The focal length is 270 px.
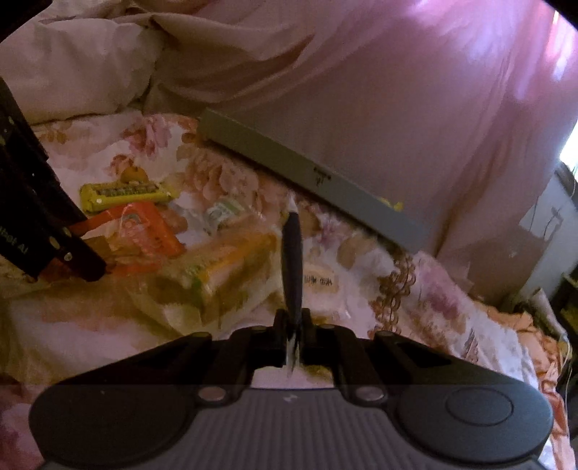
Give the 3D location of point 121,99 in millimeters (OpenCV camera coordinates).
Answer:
(-306, -274, 352)

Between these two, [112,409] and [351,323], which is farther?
[351,323]

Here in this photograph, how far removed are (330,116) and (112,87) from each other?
1.514ft

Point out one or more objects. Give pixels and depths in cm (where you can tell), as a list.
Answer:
- round white-label pack (321, 282): 30.0 cm
- pink-beige quilt (361, 90): 52.3 cm
- flat dark packet (292, 260)

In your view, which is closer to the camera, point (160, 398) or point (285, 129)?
point (160, 398)

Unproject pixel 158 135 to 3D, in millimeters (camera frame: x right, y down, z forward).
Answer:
(-197, -172, 334)

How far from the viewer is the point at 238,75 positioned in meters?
0.438

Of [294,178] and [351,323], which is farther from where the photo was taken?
[294,178]

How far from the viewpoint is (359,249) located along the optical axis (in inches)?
13.24

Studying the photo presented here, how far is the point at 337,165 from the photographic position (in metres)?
0.582

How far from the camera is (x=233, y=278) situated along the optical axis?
0.601ft

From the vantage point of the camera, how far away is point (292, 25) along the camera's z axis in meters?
0.436

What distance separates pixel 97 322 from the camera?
0.143m

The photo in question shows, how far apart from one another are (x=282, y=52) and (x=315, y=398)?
573 mm

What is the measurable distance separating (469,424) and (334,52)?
2.220 ft

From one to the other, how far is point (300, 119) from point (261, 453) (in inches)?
24.77

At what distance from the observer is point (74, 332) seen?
12.5cm

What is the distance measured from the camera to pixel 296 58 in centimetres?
44.1
